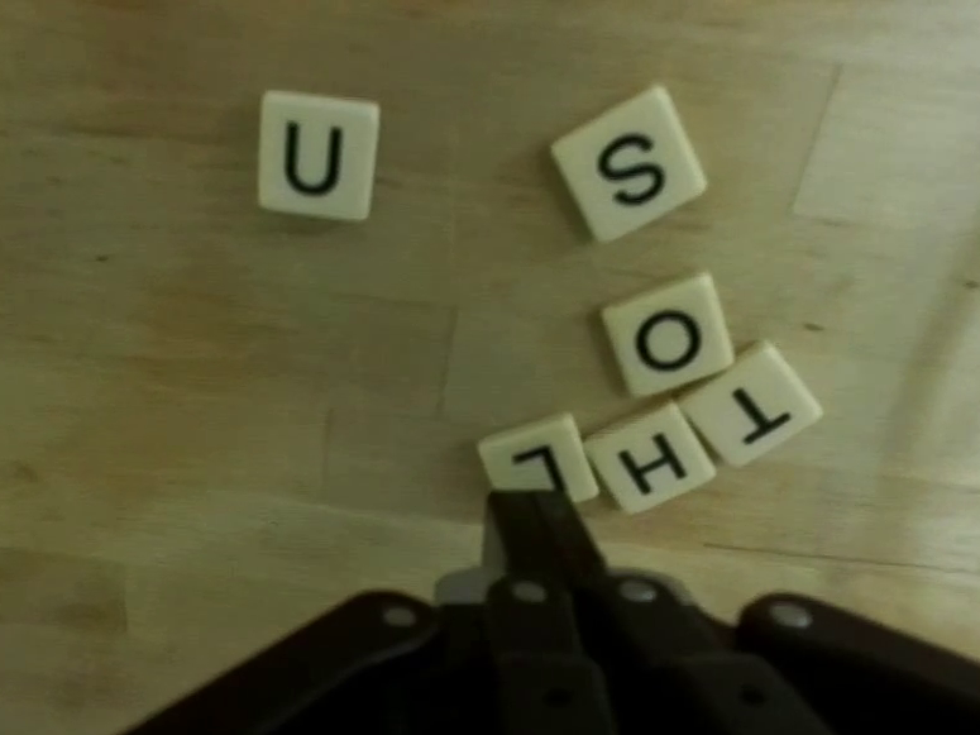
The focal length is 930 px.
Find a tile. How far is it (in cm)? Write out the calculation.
Pixel: (627, 160)
Edge pixels: (604, 112), (657, 218)
Apparent size = √((657 − 604)² + (218 − 112)²) = 119 px
True size ≈ 1.9 cm
Distance = focal length × true size ÷ apparent size = 930 × 1.9 ÷ 119 = 14.8 cm
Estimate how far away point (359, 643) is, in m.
0.113
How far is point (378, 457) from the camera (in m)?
0.185
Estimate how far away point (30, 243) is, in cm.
16.7
